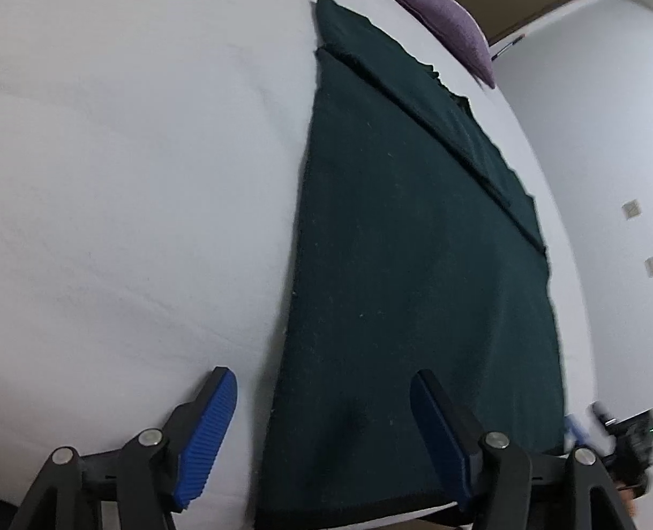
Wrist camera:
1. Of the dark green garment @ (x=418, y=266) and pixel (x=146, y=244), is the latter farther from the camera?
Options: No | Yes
No
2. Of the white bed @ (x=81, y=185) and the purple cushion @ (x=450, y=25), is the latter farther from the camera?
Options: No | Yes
Yes
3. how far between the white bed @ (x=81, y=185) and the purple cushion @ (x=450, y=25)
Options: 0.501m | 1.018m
1.018m
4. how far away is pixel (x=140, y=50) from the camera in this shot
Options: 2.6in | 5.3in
5.3in
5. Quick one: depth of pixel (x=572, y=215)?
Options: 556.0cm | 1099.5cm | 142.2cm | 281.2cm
142.2cm
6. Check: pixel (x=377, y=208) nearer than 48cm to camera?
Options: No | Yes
Yes
